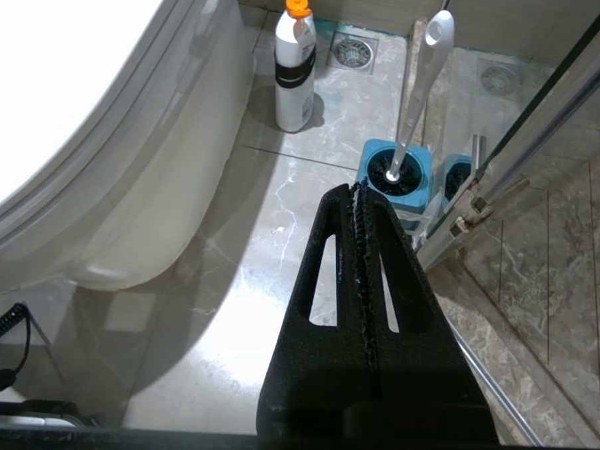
Prompt: Which one is closer up, the point at (x=45, y=79) or the orange cap near (x=297, y=6)?
[A] the orange cap near (x=297, y=6)
[B] the point at (x=45, y=79)
Response: B

Prompt: Ranking the point at (x=316, y=134) and the point at (x=185, y=194) by distance from the camera, which comes out farther?
[A] the point at (x=316, y=134)
[B] the point at (x=185, y=194)
Response: A

Prompt: Between the point at (x=330, y=89) and the holder near (x=395, y=177), which is further from where the shot was taken?
[A] the point at (x=330, y=89)
[B] the holder near (x=395, y=177)
Response: A

Prompt: How far off is the orange cap near (x=297, y=6) from the holder near (x=395, y=177)?
[A] 266 millimetres
[B] 185 millimetres
[C] 129 millimetres
[D] 382 millimetres
Response: A

